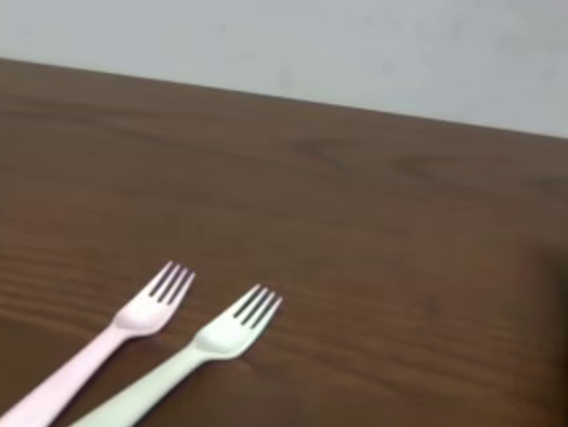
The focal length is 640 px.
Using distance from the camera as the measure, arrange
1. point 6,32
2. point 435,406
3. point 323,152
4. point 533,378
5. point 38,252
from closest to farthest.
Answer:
point 435,406 < point 533,378 < point 38,252 < point 323,152 < point 6,32

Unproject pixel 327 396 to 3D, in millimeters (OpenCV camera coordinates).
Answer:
(21, 89, 315)

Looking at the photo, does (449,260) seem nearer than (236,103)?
Yes

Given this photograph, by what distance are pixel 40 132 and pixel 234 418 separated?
1.031 feet

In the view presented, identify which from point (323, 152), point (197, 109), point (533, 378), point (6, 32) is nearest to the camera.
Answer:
point (533, 378)

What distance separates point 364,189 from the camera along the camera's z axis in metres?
0.486

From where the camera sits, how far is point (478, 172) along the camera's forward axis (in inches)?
20.98

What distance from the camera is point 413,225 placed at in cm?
45.3

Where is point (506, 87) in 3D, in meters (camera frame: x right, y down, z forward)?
(0.202, -0.115, 0.585)

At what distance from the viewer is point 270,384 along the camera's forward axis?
316mm

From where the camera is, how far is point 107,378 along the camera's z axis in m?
0.306

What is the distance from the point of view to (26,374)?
302mm

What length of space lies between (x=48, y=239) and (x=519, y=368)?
283 millimetres

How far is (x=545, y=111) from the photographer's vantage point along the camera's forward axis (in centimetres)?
59.3

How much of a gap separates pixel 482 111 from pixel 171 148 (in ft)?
0.963

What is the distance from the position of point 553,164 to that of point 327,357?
328mm

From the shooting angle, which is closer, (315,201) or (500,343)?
(500,343)

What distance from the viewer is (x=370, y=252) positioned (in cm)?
41.9

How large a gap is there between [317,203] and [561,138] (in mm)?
287

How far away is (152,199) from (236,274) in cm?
9.8

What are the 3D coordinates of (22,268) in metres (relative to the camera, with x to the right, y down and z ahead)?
(-0.152, 0.032, 0.366)

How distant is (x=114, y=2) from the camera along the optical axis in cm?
59.5

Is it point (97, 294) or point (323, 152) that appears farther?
point (323, 152)
